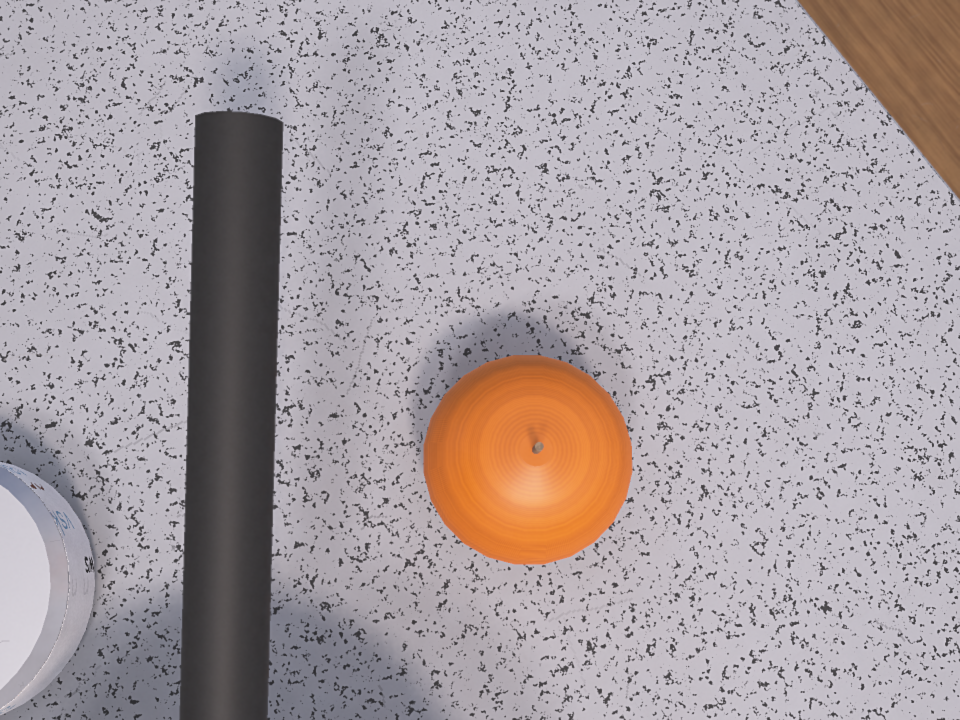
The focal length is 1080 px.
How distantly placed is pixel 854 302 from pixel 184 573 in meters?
0.252

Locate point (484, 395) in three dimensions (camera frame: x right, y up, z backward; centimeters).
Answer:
(0.1, -1.1, -32.3)

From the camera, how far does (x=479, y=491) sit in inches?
12.44

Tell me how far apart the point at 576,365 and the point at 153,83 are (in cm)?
18.4

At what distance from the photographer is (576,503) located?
316 millimetres

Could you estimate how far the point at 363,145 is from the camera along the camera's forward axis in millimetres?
392

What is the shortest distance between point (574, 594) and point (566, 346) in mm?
86

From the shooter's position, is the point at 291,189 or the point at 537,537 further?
the point at 291,189

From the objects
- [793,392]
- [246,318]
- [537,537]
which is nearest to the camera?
[246,318]

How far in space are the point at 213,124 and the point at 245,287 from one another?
0.131 feet

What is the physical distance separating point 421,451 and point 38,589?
0.128 metres

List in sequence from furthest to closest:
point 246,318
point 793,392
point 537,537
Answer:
point 793,392 → point 537,537 → point 246,318

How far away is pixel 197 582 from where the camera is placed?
0.861ft

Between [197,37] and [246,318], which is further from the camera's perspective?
[197,37]

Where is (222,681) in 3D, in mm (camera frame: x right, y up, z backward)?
(-62, -78, -261)

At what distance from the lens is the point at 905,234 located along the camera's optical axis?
395 millimetres

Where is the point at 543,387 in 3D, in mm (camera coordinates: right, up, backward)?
(19, -8, -322)

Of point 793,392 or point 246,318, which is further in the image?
point 793,392

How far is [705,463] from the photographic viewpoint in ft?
1.235

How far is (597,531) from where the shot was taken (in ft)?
1.076

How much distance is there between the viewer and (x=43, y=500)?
33.7 centimetres

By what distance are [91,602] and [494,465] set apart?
0.145 meters

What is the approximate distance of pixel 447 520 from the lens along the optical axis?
331mm
